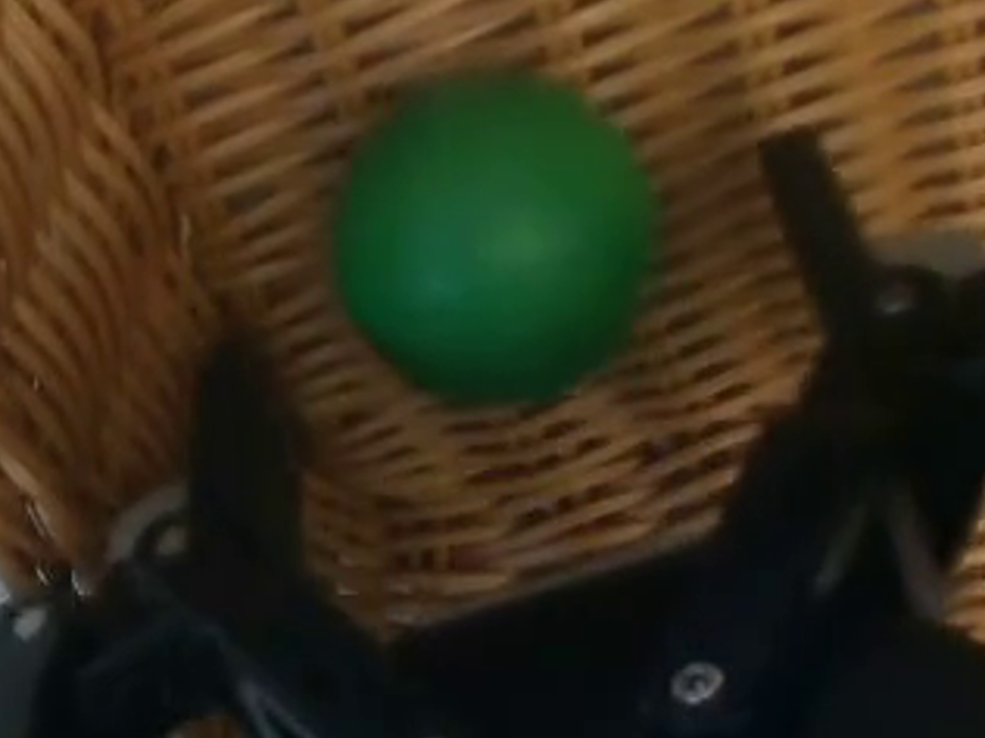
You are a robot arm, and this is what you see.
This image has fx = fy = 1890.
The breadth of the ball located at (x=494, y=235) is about 4.1 cm.
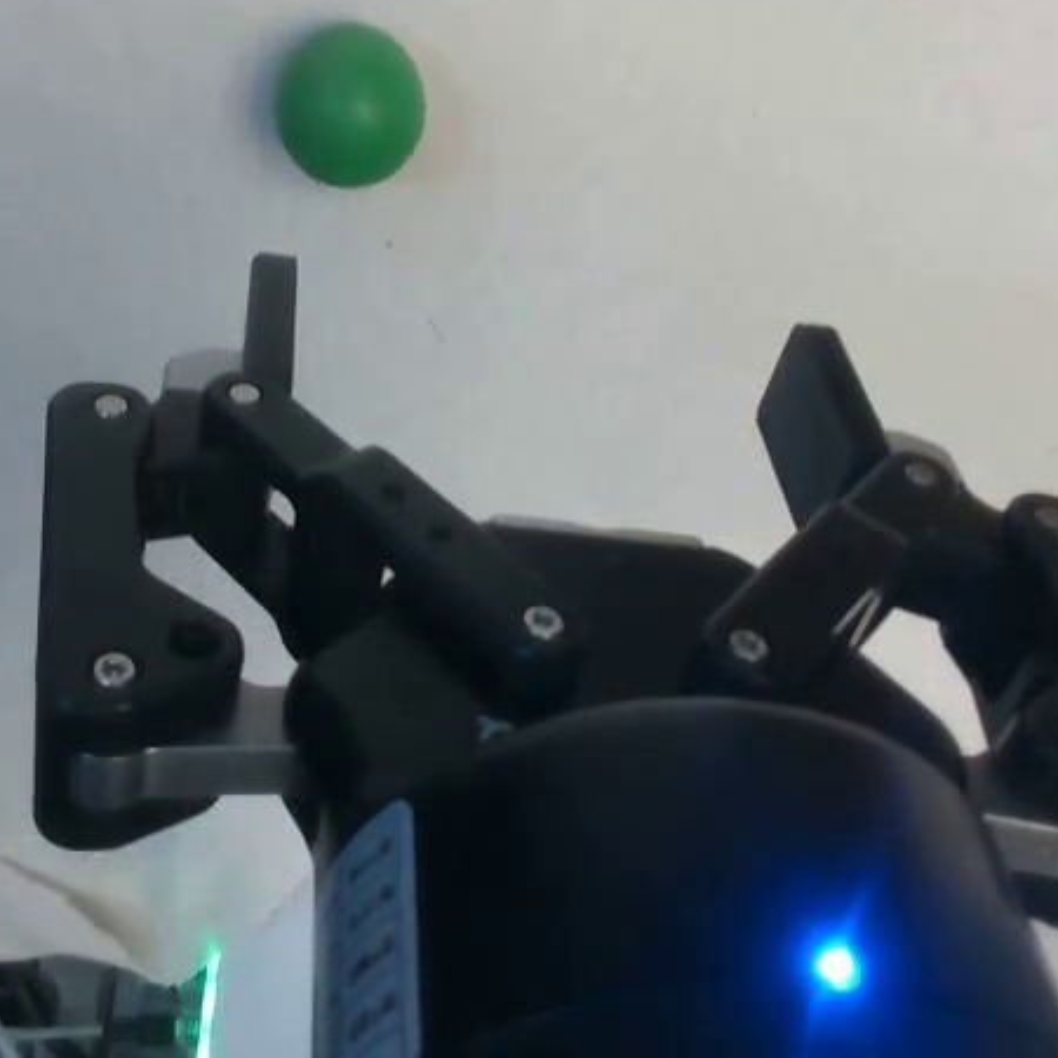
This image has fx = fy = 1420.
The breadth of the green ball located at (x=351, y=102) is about 4.3 cm.
